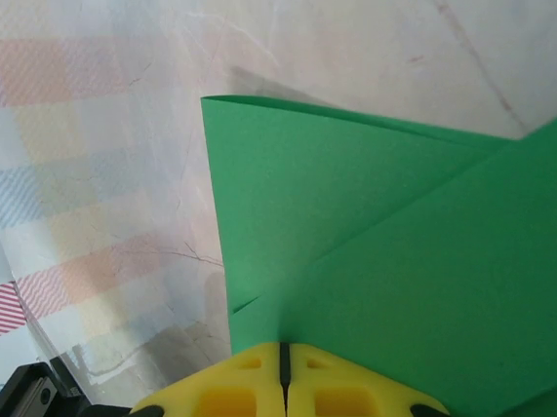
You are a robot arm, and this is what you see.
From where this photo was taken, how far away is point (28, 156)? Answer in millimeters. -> Approximately 238 millimeters.
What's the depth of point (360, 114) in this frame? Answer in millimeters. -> Approximately 60 millimeters.
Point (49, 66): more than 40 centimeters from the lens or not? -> No.
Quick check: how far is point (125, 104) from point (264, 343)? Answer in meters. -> Approximately 0.082 meters.
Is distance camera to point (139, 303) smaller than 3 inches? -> No.
